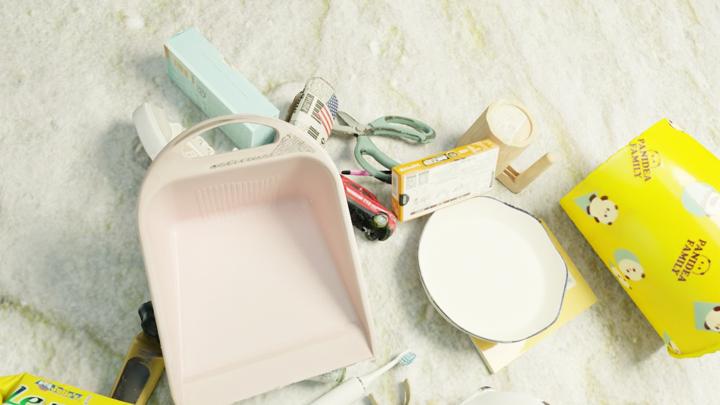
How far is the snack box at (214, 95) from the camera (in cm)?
69.4
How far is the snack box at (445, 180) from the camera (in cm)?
68.8
